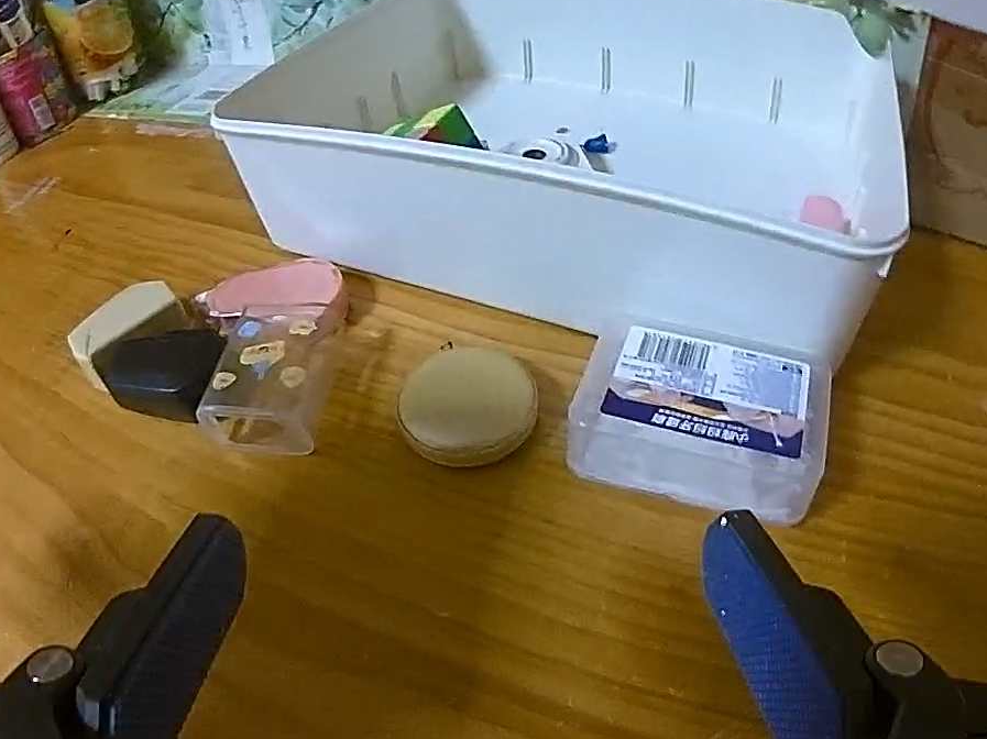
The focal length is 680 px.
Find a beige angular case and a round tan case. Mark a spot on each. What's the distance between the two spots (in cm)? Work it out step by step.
Beige angular case: at (125, 319), depth: about 30.0 cm
Round tan case: at (468, 408), depth: about 25.3 cm
Offset in the image plane: about 17.1 cm
Depth offset = 30.0 - 25.3 = 4.7 cm
Total distance = sqrt(offset in the image plane^2 + depth offset^2) = sqrt(17.1^2 + 4.7^2) = 17.7 cm
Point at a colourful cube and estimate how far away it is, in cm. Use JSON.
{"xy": [438, 125], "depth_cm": 29.6}
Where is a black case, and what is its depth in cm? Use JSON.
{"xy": [158, 373], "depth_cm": 27.3}
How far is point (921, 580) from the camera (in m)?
0.193
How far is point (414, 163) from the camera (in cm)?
26.0
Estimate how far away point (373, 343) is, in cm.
30.5
